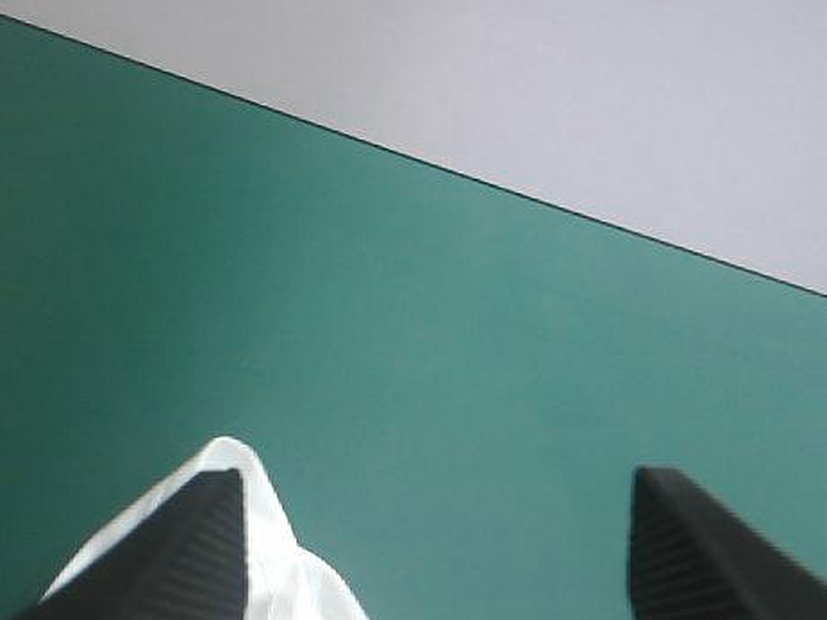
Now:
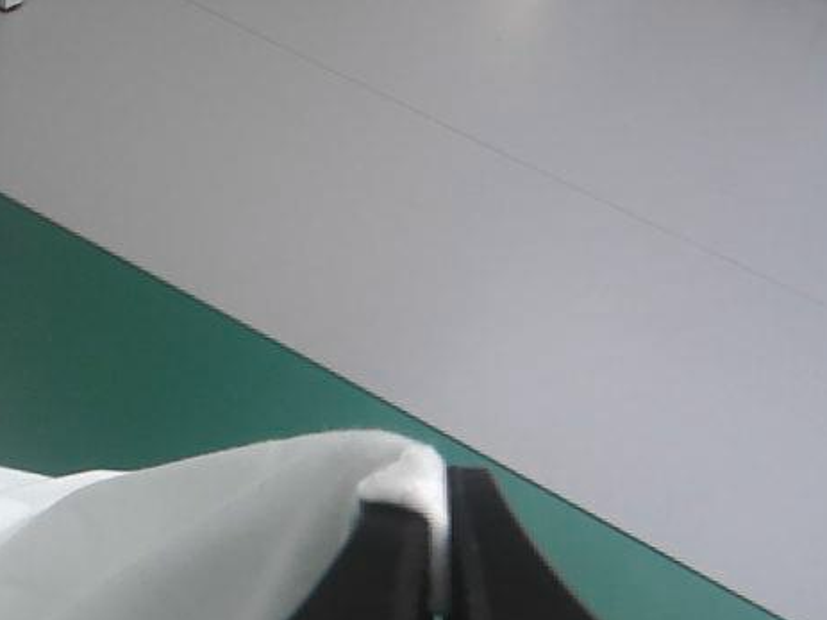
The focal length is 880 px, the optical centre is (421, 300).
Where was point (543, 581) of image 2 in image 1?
on the gripper
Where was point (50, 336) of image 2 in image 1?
out of view
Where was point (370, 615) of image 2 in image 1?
on the gripper
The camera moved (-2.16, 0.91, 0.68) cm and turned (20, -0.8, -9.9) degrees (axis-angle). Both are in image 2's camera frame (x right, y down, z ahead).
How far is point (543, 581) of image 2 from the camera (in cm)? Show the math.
Match in image 1: it moves with the camera, so can't triangulate
Depth: about 8.8 cm
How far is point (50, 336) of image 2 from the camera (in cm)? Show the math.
Match in image 1: out of view, so can't triangulate
Depth: about 43.9 cm
